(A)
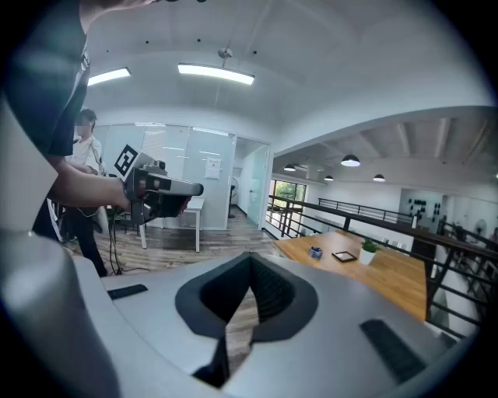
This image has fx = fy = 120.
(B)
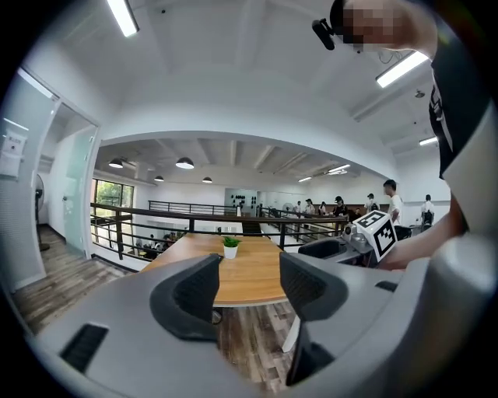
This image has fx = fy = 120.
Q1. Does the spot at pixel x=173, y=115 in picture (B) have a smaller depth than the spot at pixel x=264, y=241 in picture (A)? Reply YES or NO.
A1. YES.

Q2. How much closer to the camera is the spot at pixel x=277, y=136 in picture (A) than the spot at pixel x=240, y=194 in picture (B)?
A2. 4.1 metres.

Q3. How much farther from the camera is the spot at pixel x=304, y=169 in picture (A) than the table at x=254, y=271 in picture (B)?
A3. 4.9 metres.

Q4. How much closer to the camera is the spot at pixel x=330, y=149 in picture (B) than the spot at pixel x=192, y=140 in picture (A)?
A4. 0.6 metres.

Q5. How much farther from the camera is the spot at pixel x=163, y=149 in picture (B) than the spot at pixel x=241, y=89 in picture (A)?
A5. 1.9 metres.

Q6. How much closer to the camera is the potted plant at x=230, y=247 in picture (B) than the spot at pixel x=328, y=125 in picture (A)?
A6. 0.7 metres.

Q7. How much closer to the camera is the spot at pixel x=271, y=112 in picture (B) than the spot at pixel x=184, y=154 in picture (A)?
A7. 0.7 metres.

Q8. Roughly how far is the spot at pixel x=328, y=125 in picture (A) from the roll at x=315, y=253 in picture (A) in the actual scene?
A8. ~1.9 metres.

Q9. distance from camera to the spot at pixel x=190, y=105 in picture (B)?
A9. ~1.4 metres.

